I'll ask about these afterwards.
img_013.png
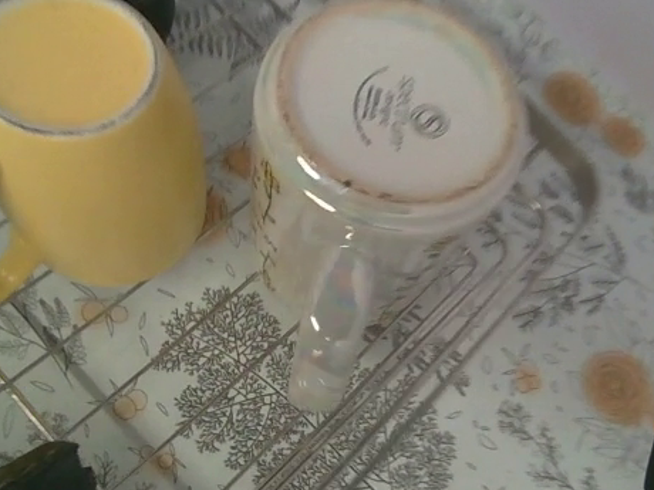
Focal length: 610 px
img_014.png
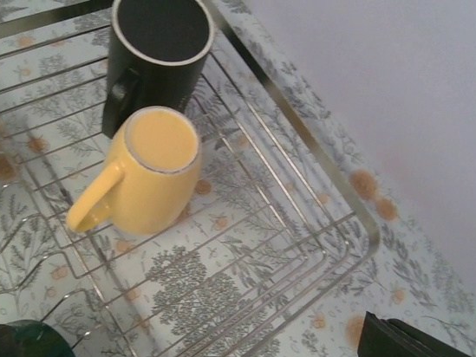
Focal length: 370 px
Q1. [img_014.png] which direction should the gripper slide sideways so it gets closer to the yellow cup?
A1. Left

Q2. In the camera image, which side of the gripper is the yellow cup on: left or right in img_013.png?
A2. Left

